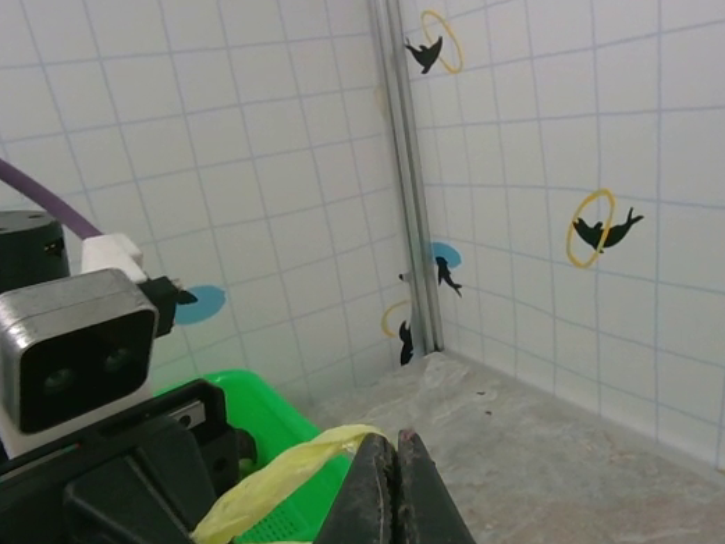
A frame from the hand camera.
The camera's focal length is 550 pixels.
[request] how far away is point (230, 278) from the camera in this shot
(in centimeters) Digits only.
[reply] 78.8
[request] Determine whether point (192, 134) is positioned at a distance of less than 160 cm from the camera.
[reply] Yes.
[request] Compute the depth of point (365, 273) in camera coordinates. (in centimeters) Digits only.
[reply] 90.5
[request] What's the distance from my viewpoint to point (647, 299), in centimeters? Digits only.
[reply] 60.2
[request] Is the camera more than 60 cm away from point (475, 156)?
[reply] Yes.
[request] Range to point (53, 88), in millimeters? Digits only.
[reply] 636
